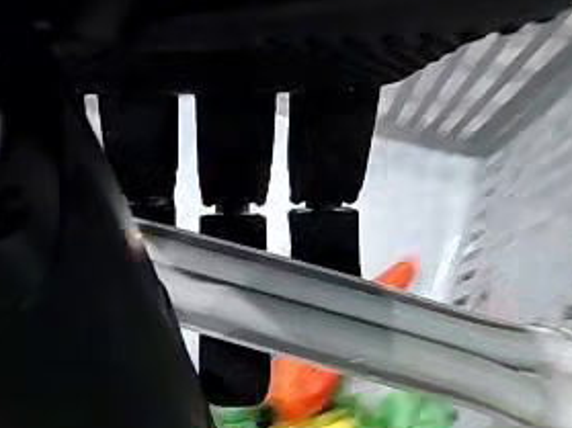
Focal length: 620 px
### I'd like the distance from the camera to point (x=132, y=146). Measure in millimetres. Format: JSON
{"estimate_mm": 118}

### Which one's nearer, point (x=456, y=394) or point (x=138, y=291)? Format: JSON
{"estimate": "point (x=138, y=291)"}

### Would you say point (x=156, y=113) is behind point (x=93, y=310), depth-wise, from the camera's view? Format: JSON
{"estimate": true}

### what is distance of point (x=466, y=252) to the camera
Measure in millimetres. Format: JSON
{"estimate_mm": 460}

### Work out how far point (x=156, y=113) is from point (x=132, y=146). Measure in millimetres. Format: JSON
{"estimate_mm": 8}

### Let me know the depth of point (x=160, y=414). Measure in millimetres. Format: JSON
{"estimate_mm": 77}

### Compute the norm of the vector from point (x=160, y=414) to point (x=456, y=394). Measure in millimetres. Format: JSON
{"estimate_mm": 57}

